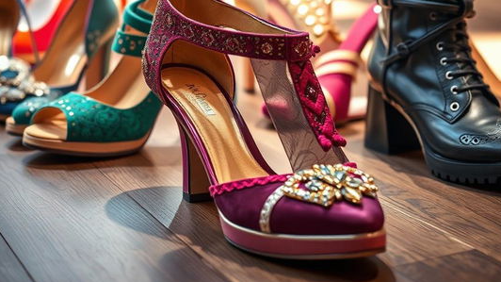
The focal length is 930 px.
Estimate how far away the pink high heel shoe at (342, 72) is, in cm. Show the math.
Edges: (373, 5), (339, 126)
Real span across the view ≈ 19.3 cm
Apparent span = √((373 − 339)² + (126 − 5)²) = 126 px
Distance = focal length × real span ÷ apparent span = 930 × 19.3 ÷ 126 = 142.5 cm
